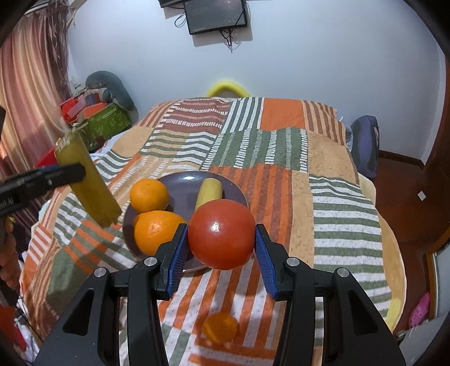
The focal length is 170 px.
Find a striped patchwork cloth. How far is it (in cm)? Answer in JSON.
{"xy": [285, 151], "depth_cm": 31.8}
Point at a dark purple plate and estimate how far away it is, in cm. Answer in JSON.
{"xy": [183, 186], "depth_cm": 30.5}
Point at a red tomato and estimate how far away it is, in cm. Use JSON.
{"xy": [222, 226], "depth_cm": 9.9}
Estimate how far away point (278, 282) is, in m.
0.065
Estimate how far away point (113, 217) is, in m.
0.162
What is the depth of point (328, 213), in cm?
22.2
